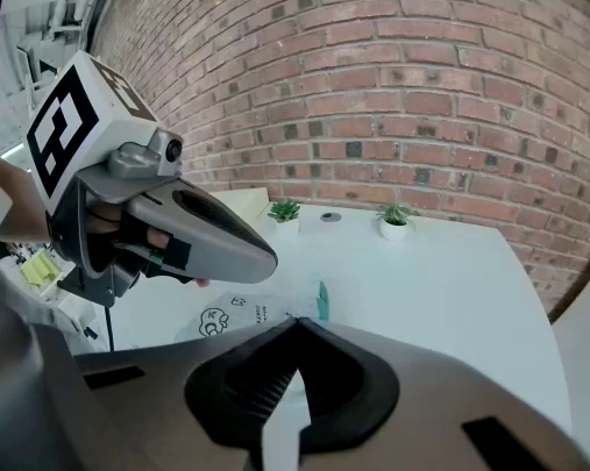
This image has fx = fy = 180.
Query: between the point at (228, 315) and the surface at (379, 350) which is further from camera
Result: the point at (228, 315)
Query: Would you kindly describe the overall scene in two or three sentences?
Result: A white table stands against a red brick wall, with two small green plants in white pots near its back edge and a translucent plastic bag with printed markings lying on it. On the left, a hand holds a grey gripper device with a small camera and a white cube bearing black-and-white markers. The dark jaws of another gripper are visible in the foreground.
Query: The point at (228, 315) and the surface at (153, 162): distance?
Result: about 170 millimeters
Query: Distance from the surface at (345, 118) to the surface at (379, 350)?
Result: about 483 millimeters
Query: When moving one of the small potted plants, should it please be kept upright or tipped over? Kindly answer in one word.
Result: Upright
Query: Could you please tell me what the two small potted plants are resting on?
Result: The white table
